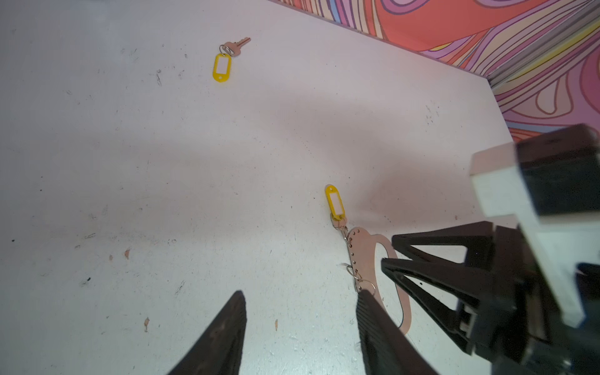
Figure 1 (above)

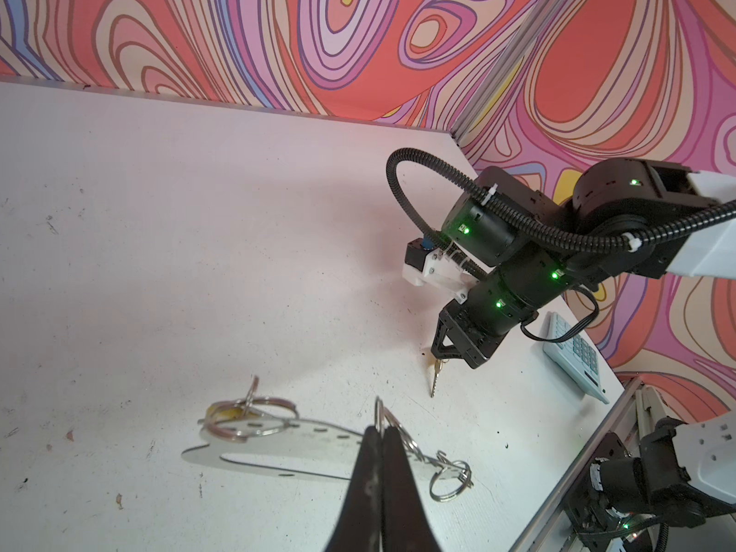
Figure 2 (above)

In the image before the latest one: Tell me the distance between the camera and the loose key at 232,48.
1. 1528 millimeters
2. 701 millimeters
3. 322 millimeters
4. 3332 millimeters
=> 3.
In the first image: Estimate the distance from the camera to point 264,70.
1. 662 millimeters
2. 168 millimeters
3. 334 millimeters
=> 3.
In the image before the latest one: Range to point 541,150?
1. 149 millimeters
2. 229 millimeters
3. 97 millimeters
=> 3.
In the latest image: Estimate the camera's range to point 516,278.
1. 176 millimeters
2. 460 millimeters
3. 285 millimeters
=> 3.
